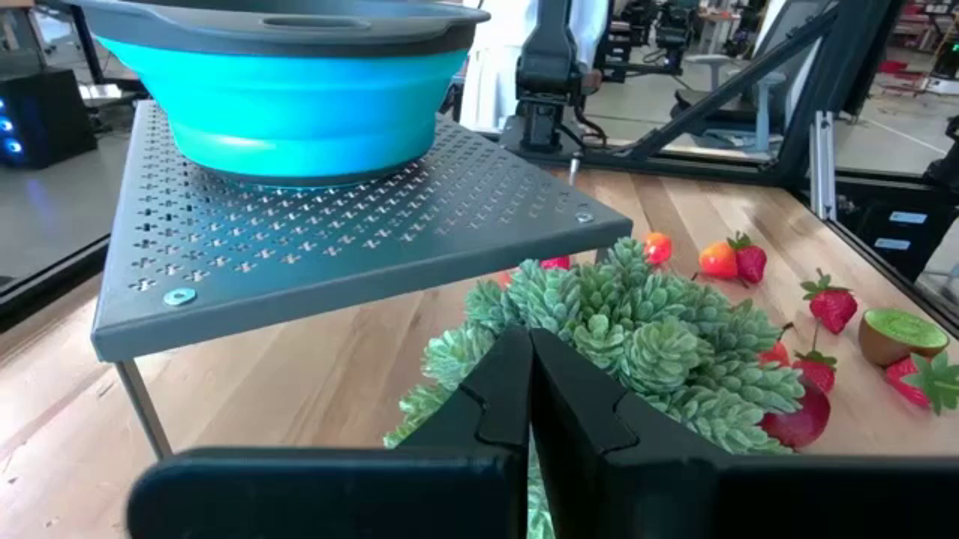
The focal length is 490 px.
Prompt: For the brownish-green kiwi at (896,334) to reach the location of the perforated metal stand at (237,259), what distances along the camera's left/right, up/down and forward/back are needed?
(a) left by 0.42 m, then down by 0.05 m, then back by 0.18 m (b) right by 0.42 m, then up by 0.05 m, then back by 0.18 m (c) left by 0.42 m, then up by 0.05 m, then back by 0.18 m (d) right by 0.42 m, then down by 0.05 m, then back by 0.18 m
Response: (c)

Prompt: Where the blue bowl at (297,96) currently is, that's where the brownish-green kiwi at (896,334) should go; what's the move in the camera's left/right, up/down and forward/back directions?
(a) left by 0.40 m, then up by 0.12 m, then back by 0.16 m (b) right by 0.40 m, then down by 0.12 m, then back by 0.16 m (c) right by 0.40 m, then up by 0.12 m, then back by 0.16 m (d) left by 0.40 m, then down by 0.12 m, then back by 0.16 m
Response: (a)

